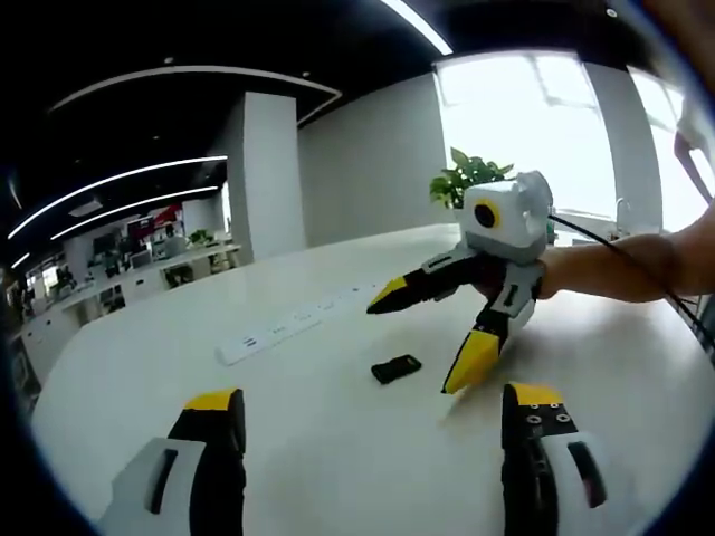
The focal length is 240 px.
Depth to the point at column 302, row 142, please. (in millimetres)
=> 3097 mm.
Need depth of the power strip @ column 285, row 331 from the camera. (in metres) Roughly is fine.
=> 0.28 m.
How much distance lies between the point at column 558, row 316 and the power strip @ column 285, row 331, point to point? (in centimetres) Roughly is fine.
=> 36 cm.
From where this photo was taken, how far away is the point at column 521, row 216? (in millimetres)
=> 155 mm.
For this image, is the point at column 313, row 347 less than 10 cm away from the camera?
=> Nope.
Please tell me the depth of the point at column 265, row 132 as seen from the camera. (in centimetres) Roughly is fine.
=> 201 cm.
